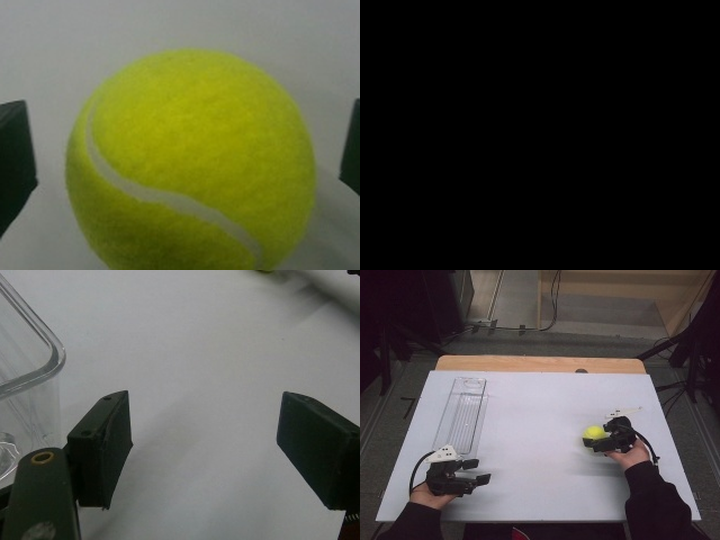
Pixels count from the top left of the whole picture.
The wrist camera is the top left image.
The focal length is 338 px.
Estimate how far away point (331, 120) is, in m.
0.125
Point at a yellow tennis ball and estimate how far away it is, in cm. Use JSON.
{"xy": [191, 174], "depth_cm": 6.5}
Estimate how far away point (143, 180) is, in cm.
6.6
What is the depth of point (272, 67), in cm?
13.7
